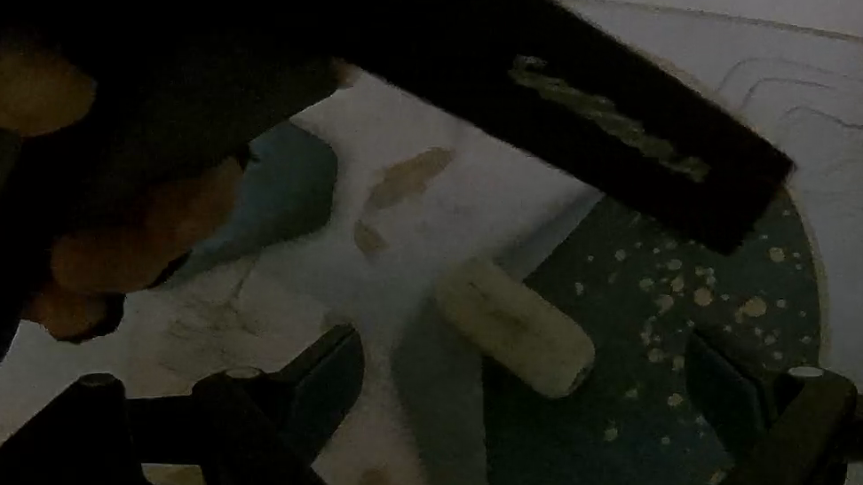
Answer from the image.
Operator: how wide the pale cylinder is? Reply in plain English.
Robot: About 2.3 cm.
